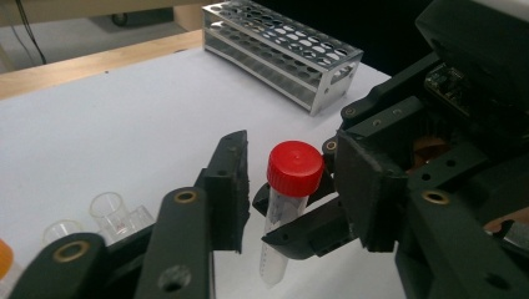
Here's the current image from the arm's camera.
Input: How wide is the red cap seen at [296, 160], for grasping purposes? In mm, please.
Output: 21 mm.
Input: From the camera, how far is the red cap seen at [296, 160]? In mm, please.
Output: 106 mm.
